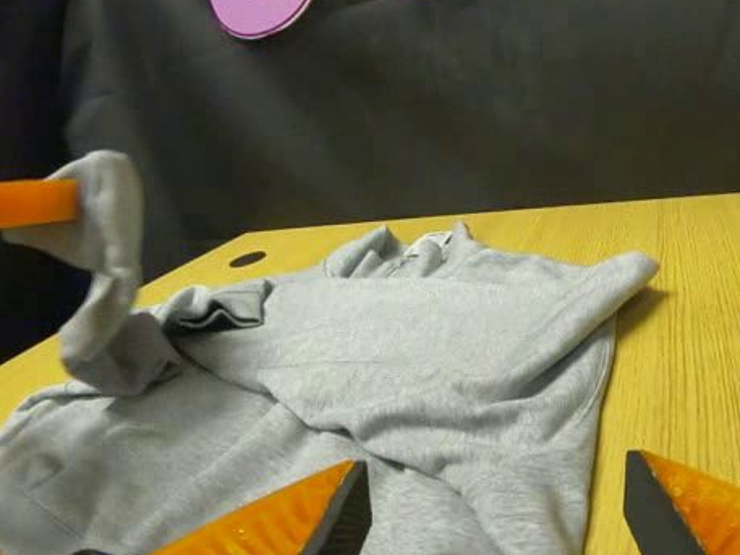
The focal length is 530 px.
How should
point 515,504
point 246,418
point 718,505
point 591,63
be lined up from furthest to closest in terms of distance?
point 591,63
point 246,418
point 515,504
point 718,505

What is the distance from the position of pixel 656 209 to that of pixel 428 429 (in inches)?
16.90

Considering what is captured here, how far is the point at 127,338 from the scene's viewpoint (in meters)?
0.38

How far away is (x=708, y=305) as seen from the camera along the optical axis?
304 millimetres

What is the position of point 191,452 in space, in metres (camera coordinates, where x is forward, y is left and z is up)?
(0.302, 0.119, -0.125)

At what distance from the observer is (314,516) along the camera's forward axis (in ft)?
0.39

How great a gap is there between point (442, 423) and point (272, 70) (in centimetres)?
69.2

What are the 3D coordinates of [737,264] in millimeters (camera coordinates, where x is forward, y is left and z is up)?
(339, -289, 7)

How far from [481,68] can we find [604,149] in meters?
0.19

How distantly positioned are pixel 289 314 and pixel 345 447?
0.709 feet

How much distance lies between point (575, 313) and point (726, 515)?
0.22 meters

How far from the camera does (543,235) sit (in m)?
0.54

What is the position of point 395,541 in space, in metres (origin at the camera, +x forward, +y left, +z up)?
(0.203, -0.004, -0.132)

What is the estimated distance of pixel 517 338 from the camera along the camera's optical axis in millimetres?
317

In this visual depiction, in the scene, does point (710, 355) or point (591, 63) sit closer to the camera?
point (710, 355)

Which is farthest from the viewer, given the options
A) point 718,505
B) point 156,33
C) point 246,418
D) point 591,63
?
point 156,33

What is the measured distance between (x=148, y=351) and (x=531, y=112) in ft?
1.71

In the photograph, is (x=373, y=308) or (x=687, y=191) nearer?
(x=373, y=308)

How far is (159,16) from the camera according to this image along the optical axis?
810 millimetres

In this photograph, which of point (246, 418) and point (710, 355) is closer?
point (710, 355)

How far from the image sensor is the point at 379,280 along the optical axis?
18.53 inches

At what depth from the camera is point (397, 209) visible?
758mm

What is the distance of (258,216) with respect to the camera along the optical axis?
0.90m
